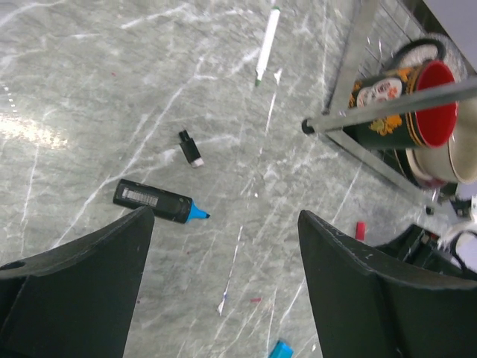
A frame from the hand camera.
Question: Which of the thin white pen at (273,16) or the bright blue cap at (196,212) survives longer if the picture is cropped downward from its top?
Answer: the bright blue cap

Question: When handing tools across in bottom-to-top image order, which of the thin white pen at (273,16) or the bright blue cap at (196,212) passes over last?
Answer: the thin white pen

Question: If this photo were flipped vertically, would the thin white pen at (273,16) appear on the left or right side of the gripper?
Answer: right

